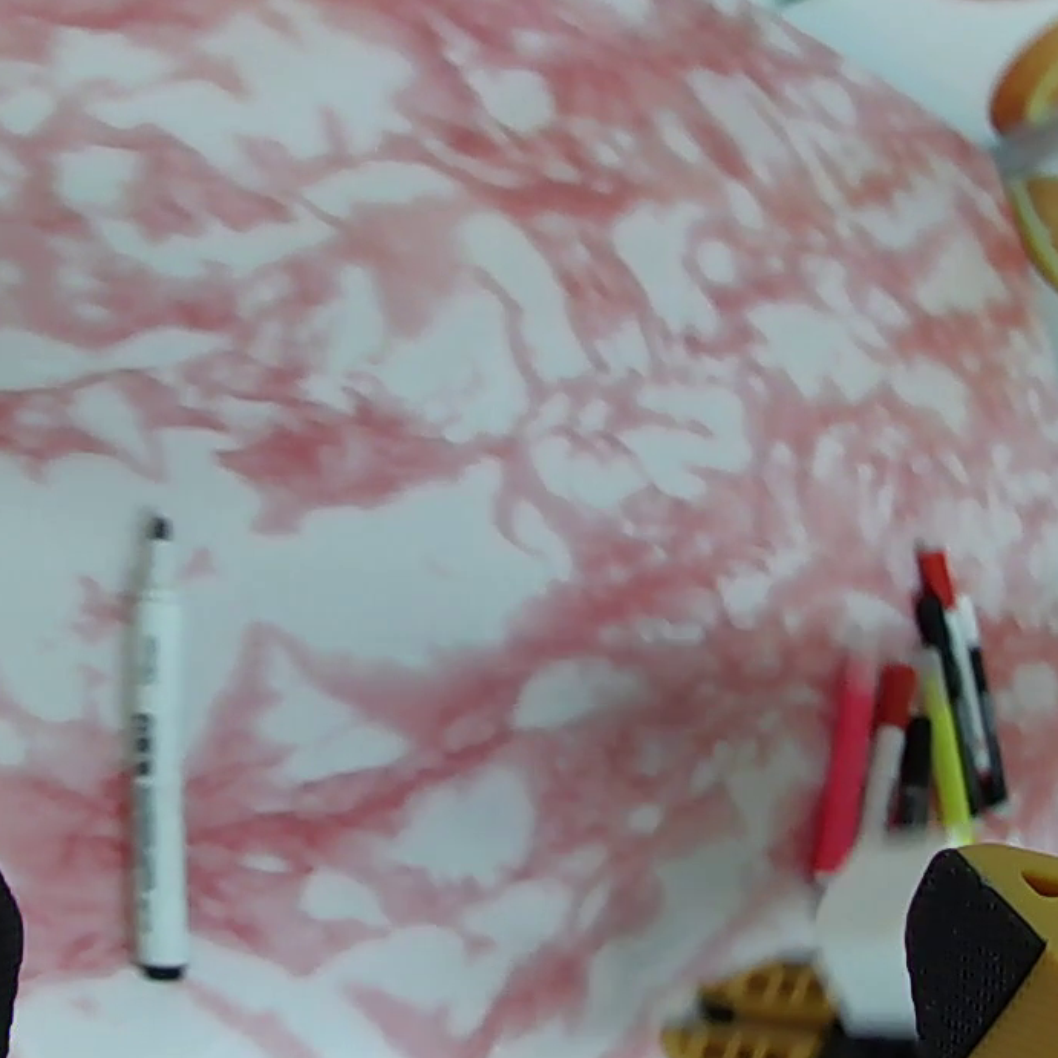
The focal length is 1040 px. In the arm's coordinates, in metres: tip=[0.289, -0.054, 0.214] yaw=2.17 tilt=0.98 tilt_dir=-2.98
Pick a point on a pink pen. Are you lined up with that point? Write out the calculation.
Pink pen: pixel (835, 827)
Spot straight below the gripper: (3, 818)
Gap right in the picture: about 0.365 m
Gap up in the picture: about -0.012 m
Picture right, in the arm's axes = (cos(yaw), sin(yaw)) = (cos(2.17), sin(2.17)) = (-0.564, 0.826)
Picture up, in the arm's axes = (-sin(yaw), cos(yaw)) = (-0.826, -0.564)
Move = gap right * picture right + gap up * picture up = 0.365 * (-0.564, 0.826) + (-0.012) * (-0.826, -0.564) = (-0.196, 0.308) m
New position = tip + move = (0.289, -0.054) + (-0.196, 0.308) = (0.093, 0.254) m
Distance to move = sqrt((-0.196)^2 + 0.308^2) = 0.365 m
Lined up (within 0.02 m)? 0.365 >= 0.02, so no
